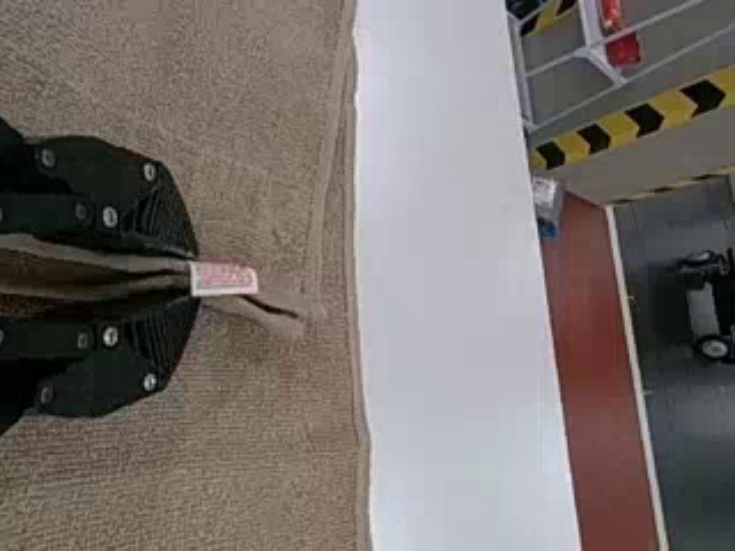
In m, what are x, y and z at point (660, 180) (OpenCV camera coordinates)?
(1.396, -0.455, 2.365)

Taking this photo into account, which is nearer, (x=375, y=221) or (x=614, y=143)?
(x=375, y=221)

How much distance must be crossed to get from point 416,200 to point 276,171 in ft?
0.40

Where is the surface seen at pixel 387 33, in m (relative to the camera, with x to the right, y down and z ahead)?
(0.014, -0.174, 0.356)

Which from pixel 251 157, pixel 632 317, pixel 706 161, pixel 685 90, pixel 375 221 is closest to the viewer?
pixel 251 157

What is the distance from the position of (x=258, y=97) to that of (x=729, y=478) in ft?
14.24

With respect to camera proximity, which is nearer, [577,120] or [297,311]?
[297,311]

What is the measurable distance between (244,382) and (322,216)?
0.09 m

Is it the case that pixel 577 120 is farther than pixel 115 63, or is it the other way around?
pixel 577 120

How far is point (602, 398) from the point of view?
7.603 ft

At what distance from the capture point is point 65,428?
0.552 feet

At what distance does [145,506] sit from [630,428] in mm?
2750

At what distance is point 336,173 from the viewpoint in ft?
0.87

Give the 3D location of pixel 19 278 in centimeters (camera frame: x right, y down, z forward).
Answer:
(-10.6, 0.1, 15.0)

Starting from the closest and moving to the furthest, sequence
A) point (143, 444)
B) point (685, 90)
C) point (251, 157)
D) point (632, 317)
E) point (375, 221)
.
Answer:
point (143, 444)
point (251, 157)
point (375, 221)
point (685, 90)
point (632, 317)

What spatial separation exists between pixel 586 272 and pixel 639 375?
2.309ft

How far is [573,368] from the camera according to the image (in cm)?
217.4

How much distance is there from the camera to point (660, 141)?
1.98 metres

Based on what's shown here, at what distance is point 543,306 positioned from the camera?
0.42 metres

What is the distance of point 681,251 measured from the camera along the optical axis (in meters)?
3.71

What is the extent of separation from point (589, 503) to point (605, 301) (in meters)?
1.00

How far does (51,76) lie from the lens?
0.603ft

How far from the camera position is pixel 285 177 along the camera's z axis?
0.796 ft
